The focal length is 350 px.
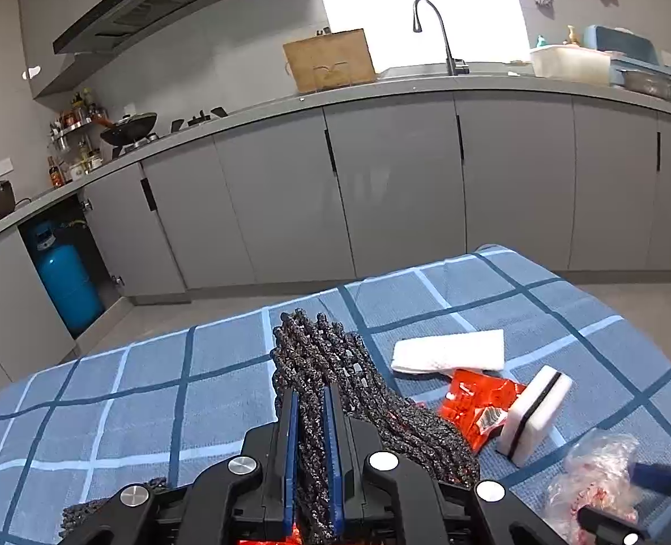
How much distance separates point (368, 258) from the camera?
4.258ft

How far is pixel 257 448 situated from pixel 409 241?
3.923 feet

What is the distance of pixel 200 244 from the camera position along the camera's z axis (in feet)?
4.64

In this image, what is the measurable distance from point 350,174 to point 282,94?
2.477 ft

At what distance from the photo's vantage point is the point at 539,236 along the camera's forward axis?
110.4cm

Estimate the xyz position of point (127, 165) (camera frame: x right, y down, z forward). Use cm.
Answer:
(-88.8, -49.3, 128.1)

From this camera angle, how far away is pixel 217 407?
0.31m

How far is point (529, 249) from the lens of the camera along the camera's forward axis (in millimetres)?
1137

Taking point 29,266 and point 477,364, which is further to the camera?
point 29,266

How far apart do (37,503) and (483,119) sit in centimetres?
130.7

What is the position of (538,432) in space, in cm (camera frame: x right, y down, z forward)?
(13.1, 9.6, 17.7)

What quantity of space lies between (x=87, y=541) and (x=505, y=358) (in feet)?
1.11

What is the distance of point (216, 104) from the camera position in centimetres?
163.6

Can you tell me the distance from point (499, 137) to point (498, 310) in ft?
2.81

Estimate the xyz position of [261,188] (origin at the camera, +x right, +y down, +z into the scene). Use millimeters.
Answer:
(-266, -313, 1239)

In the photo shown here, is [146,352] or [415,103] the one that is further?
[415,103]

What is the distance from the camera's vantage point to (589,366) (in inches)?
10.36

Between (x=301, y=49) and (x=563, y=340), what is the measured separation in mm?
1456

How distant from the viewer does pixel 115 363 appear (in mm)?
397

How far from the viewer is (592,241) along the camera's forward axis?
1.05 m

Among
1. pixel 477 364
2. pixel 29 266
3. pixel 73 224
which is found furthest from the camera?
pixel 73 224

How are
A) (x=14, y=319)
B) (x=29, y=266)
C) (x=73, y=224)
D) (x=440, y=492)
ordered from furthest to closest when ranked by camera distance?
(x=73, y=224), (x=29, y=266), (x=14, y=319), (x=440, y=492)

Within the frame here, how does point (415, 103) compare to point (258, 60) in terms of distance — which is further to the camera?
point (258, 60)
